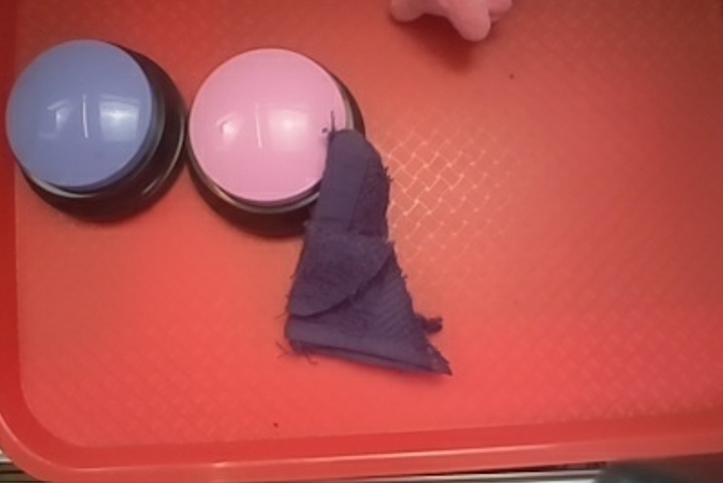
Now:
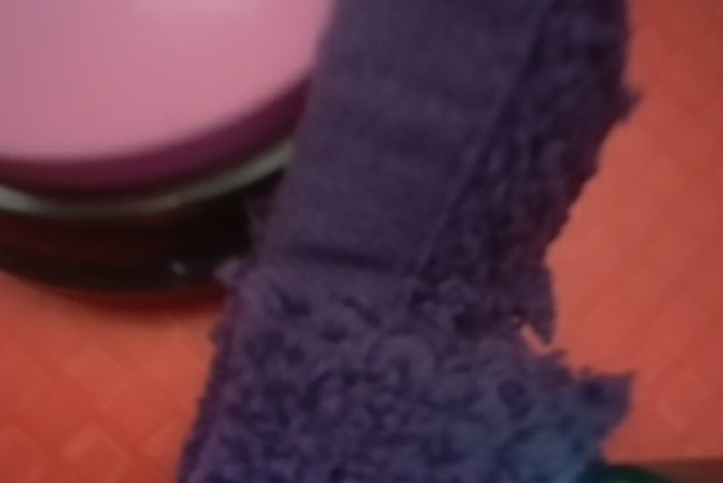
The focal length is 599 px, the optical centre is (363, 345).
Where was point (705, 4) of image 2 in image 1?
[460, 124]
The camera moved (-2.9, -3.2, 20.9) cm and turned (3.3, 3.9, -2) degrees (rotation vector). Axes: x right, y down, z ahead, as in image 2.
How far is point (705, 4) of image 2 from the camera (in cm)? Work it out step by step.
In image 1: (460, 124)
Lens distortion: too large to triangulate
Estimated depth ~ 10.0 cm
